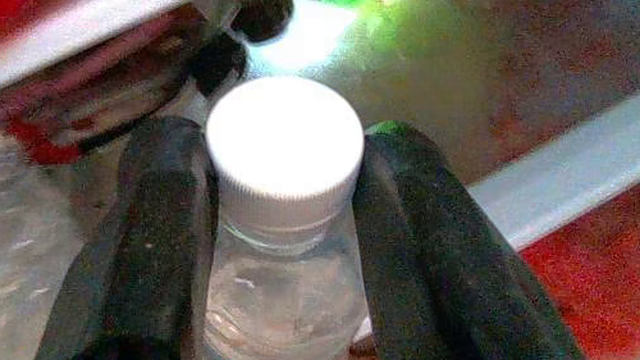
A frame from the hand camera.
1. How wide is the white cap at (286,136) from the gripper's point of view, in cm?
2.5 cm
2. Please tell me the depth of the white cap at (286,136) as seen from the camera. (Unit: cm)
9.3 cm
